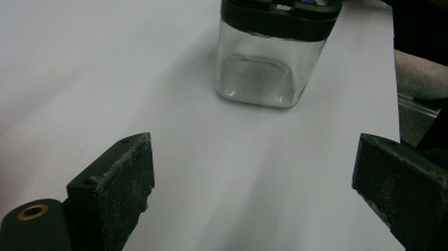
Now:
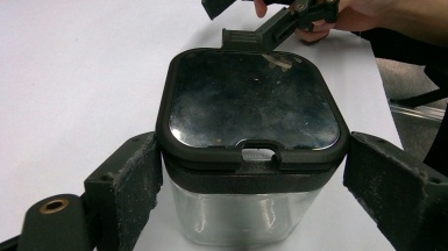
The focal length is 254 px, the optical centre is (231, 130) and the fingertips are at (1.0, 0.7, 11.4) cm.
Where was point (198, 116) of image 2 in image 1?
out of view
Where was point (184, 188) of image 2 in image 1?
[228, 23]
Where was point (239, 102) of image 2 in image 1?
out of view
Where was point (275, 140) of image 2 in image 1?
out of view
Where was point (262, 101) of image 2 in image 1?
out of view
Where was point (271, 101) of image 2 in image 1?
out of view
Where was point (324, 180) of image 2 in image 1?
[324, 32]
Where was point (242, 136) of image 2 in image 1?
out of view
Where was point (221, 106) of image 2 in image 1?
out of view
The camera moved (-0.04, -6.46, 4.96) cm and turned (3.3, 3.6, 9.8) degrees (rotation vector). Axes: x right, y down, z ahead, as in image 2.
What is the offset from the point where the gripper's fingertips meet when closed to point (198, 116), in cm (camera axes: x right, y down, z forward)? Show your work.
Same point in image 1: out of view, so can't triangulate
Depth ≈ 8.5 cm
Right of the camera = (x - centre x) * depth / focal length = (198 - 231) * 8.5 / 254 = -1.1 cm
Down from the camera = (y - centre y) * depth / focal length = (116 - 130) * 8.5 / 254 = -0.5 cm
Offset = (right, down, depth) - fingertips = (-1.1, -0.5, 8.5) - (1.0, 0.7, 11.4) = (-2.1, -1.2, -2.9) cm
Between the fingers? no
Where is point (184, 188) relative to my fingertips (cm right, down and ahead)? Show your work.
Same point in image 1: (228, 23)
Lens distortion: small
Corrected for the turn = (228, 23) rotated by (-3.3, -3.6, -9.8) degrees = (196, 43)
Parallax in y = 43 - 188 = -145 px
Pixels from centre = 43 - 130 = -87 px
Depth = (focal length * move down - pixels from centre * move ahead) / parallax = (254 * (-6.46) - (-87) * 4.96) / (-145) = (-1640.84 - (-431.52)) / (-145) = -1209.32 / (-145) = 8.3 cm
Right of the camera = (x - centre x) * depth / focal length = (184 - 231) * 8.3 / 254 = -1.5 cm
Down from the camera = (y - centre y) * depth / focal length = (188 - 130) * 8.3 / 254 = 1.9 cm
Offset = (right, down, depth) - fingertips = (-1.5, 1.9, 8.3) - (1.0, 0.7, 11.4) = (-2.5, 1.2, -3.1) cm
Between the fingers? maybe
